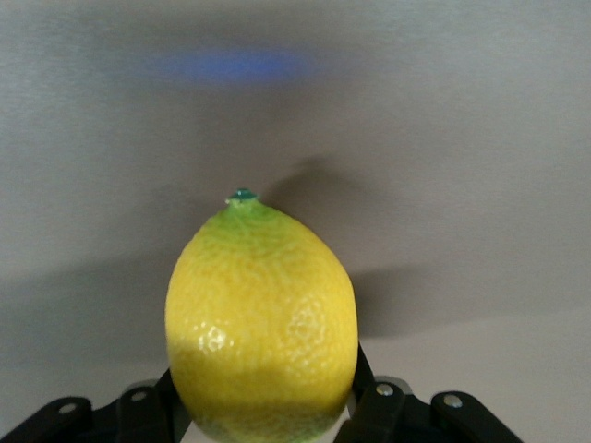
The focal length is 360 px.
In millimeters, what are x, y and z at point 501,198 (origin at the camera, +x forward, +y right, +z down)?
(136, 78, -9)

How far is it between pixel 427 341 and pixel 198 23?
0.536ft

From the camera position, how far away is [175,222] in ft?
0.467

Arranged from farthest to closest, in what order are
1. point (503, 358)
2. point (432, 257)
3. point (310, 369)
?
point (503, 358) > point (432, 257) > point (310, 369)

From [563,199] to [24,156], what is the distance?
0.203 metres

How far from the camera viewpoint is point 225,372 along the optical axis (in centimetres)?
9.7

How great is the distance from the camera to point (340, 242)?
0.478 ft

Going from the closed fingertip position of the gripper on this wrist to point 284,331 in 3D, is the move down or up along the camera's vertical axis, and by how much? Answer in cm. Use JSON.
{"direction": "up", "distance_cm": 3.0}

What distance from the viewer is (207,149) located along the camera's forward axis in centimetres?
12.8

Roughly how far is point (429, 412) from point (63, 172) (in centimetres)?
15.0

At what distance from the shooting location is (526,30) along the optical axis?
0.357 feet

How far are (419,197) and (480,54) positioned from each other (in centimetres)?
5.1

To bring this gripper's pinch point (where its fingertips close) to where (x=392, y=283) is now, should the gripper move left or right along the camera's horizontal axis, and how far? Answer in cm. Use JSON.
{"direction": "right", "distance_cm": 5.2}

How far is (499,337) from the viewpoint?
0.170 m

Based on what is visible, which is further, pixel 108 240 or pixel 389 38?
pixel 108 240

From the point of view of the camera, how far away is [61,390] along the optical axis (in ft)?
0.634

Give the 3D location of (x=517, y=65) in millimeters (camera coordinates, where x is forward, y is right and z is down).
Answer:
(114, 71, -51)

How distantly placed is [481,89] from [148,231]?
133 millimetres

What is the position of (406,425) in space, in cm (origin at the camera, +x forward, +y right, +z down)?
(10.3, 3.2, 5.9)

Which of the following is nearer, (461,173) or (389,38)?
(389,38)

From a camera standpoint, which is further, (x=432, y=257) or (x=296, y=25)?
(x=432, y=257)

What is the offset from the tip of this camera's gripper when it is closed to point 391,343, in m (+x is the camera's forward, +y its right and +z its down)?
(0.009, 0.056, -0.001)

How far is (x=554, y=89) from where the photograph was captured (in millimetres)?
117

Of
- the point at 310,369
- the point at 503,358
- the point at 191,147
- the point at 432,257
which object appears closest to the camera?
the point at 310,369

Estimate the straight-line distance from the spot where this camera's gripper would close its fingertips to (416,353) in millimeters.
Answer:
71

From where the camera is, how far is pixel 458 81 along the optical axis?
0.116m

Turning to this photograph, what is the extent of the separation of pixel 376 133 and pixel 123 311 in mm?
137
